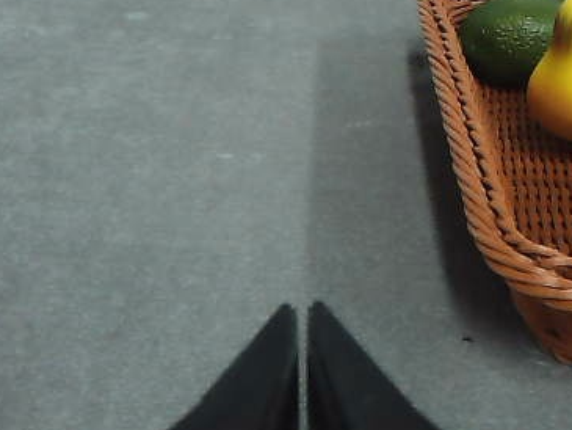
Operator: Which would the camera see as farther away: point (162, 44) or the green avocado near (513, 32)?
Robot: point (162, 44)
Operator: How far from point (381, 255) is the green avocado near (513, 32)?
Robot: 16.7 centimetres
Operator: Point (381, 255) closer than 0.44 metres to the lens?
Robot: yes
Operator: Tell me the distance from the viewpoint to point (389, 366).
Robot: 26.7 centimetres
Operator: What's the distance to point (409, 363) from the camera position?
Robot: 26.8 centimetres
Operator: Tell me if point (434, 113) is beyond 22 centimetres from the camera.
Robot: yes
